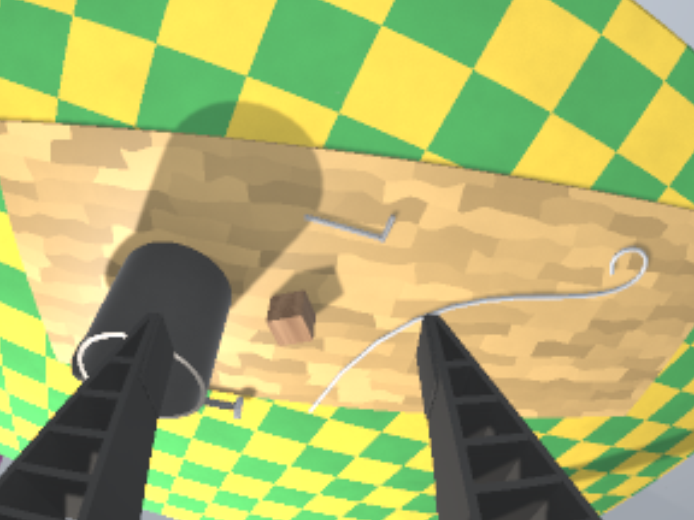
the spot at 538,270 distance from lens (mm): 310
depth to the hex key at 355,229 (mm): 290
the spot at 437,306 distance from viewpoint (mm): 331
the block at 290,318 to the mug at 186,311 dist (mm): 66
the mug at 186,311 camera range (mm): 270
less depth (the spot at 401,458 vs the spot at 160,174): spot at 160,174
